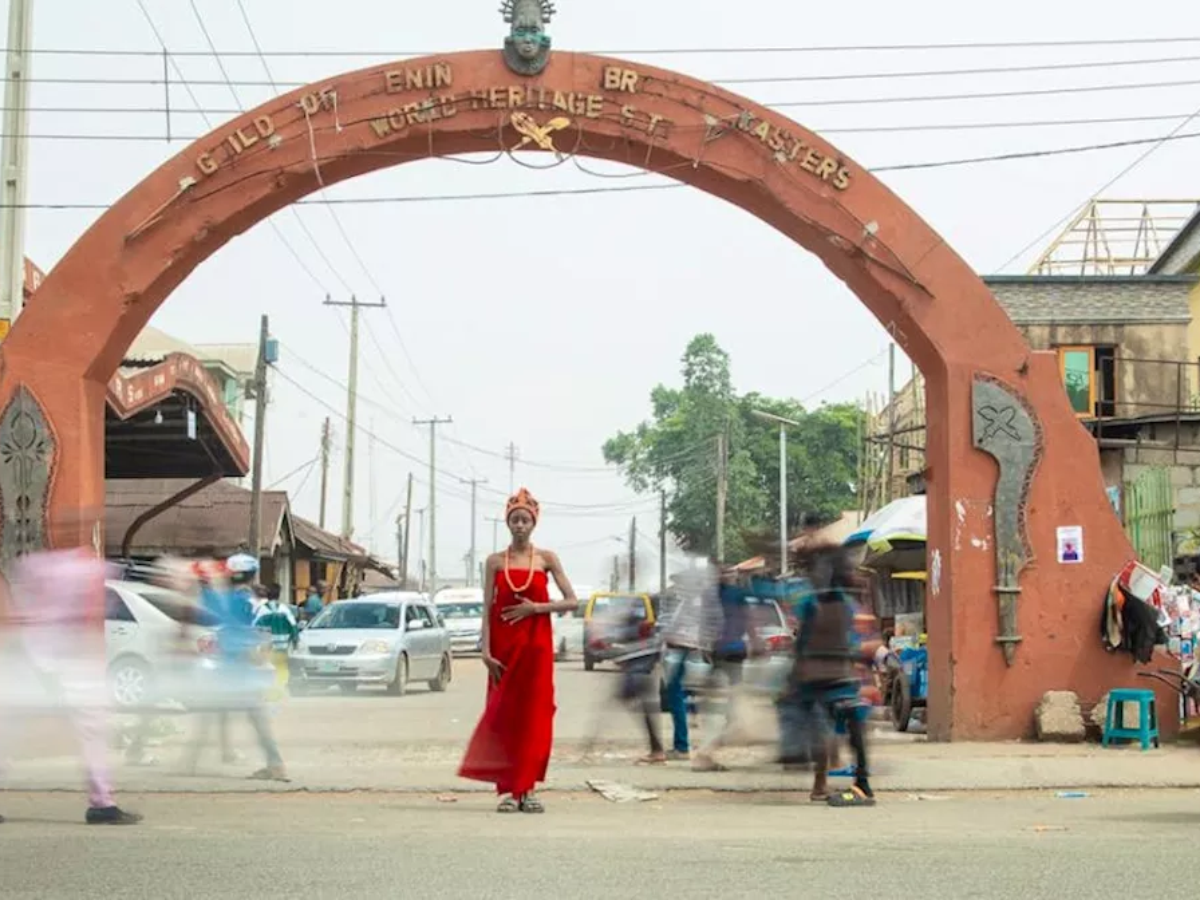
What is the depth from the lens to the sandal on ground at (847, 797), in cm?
1006.2
